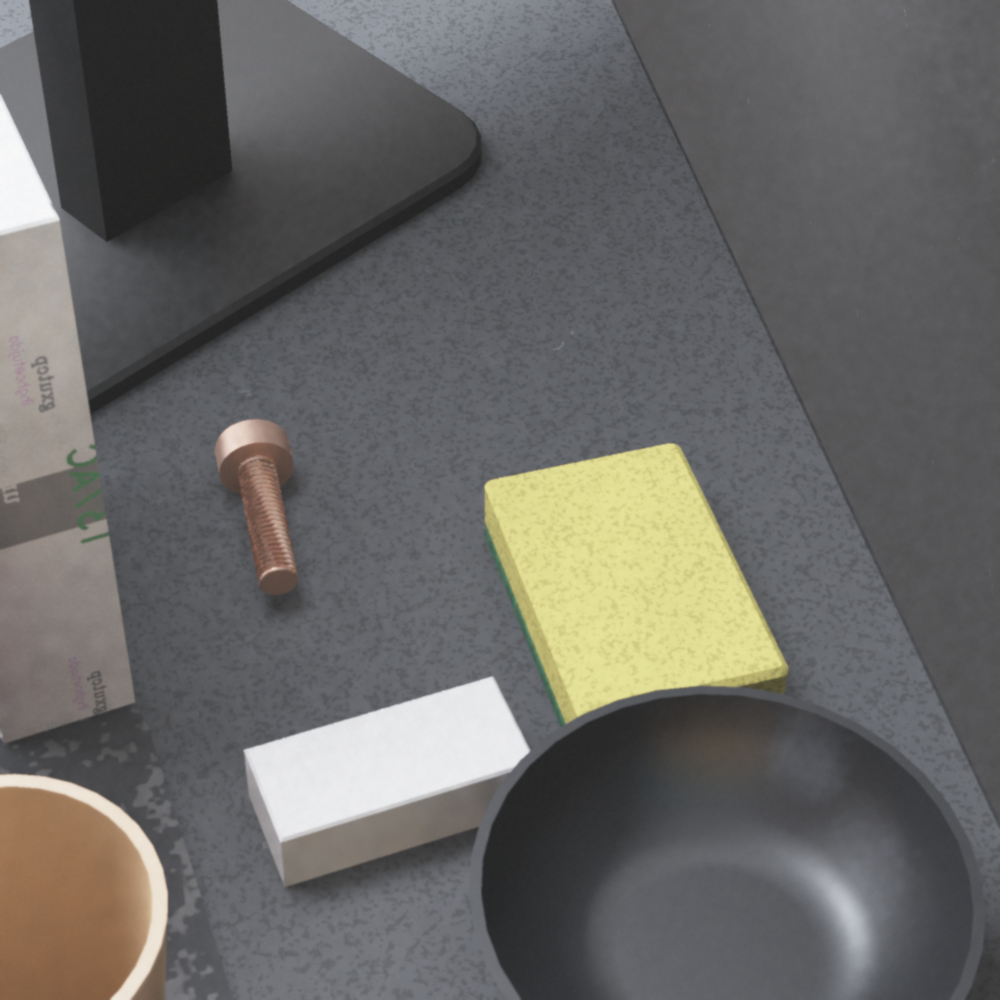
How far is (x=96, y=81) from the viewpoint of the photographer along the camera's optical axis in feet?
2.501

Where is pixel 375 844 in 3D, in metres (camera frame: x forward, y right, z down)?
(0.641, -0.033, 0.092)

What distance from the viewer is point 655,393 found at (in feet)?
2.536

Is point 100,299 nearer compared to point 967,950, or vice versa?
point 967,950

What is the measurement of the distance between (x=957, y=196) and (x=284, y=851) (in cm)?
50.1

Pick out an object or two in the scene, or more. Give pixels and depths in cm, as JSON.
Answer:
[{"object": "sponge", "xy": [625, 582], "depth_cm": 68.4}]

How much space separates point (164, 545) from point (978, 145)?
0.417 m

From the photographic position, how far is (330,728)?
65.0 centimetres

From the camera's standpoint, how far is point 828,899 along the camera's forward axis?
2.081 feet

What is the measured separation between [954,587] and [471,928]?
506 mm

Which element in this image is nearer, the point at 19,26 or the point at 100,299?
the point at 100,299

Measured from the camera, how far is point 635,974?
618mm

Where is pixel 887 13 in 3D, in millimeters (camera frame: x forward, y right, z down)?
(1050, 169, -212)

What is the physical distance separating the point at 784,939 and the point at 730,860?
0.028m

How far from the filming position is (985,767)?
1084 millimetres

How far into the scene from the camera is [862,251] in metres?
1.132

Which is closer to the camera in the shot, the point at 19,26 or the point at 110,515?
the point at 110,515

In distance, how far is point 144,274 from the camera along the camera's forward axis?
79.5 centimetres
